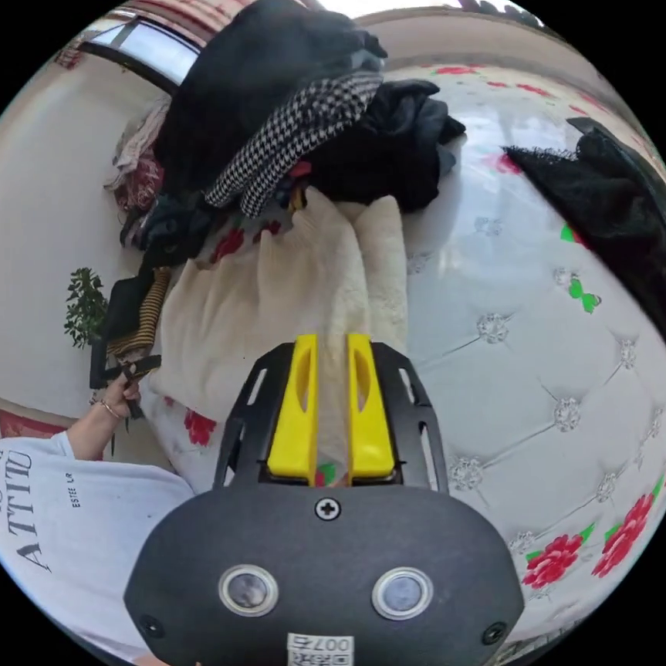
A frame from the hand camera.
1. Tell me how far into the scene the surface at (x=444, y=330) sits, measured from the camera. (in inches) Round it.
About 11 in.
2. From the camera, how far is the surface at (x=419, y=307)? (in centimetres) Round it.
About 30 cm.
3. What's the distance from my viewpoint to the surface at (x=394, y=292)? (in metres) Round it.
About 0.26 m.
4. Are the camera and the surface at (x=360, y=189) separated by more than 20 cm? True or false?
True.
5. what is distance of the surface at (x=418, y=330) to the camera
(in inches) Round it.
About 12 in.
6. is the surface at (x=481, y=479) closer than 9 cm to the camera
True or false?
False.
